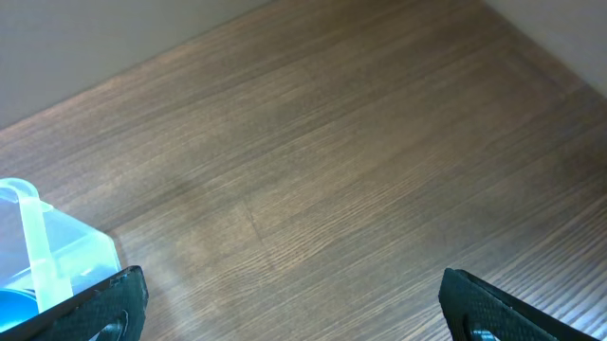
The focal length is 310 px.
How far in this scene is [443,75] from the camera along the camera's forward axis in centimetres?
43.8

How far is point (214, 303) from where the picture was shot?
33.5 centimetres

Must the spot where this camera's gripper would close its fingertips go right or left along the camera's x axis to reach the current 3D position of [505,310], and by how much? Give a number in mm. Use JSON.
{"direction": "right", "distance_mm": 46}

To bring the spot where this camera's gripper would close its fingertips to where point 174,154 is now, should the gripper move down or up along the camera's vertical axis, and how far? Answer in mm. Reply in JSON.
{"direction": "up", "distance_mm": 54}

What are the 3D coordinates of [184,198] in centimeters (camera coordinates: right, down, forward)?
(-14.6, 3.6, 38.5)

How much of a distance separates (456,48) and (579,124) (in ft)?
0.615

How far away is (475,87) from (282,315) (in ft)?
1.284

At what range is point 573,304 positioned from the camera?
1.039 feet

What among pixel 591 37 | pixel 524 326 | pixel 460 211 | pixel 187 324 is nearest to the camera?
pixel 524 326

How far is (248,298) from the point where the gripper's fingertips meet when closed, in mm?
269

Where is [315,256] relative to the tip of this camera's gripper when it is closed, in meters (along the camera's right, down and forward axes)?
(0.017, 0.064, 0.255)

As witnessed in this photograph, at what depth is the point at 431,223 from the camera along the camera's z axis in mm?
357

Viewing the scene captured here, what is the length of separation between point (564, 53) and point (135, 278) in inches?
22.94

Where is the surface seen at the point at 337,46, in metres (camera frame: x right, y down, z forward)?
(0.056, -0.187, 0.469)

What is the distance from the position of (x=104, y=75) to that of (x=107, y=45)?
0.168 ft

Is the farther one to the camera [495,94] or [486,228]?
[495,94]

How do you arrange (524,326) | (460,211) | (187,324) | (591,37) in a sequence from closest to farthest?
(524,326)
(187,324)
(460,211)
(591,37)

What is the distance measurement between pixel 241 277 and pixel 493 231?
29.1 cm

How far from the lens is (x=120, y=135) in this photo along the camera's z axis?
1.397ft

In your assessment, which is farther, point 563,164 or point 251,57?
point 251,57

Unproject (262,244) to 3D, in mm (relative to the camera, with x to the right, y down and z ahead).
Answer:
(-45, 88, 357)

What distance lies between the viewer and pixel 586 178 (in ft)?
1.207

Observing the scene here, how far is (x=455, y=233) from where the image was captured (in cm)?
35.1

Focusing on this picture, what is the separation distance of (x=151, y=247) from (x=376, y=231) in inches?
10.44

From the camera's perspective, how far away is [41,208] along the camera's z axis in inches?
9.87

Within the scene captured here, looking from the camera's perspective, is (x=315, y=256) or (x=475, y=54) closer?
(x=315, y=256)

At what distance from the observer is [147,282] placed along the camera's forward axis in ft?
1.140
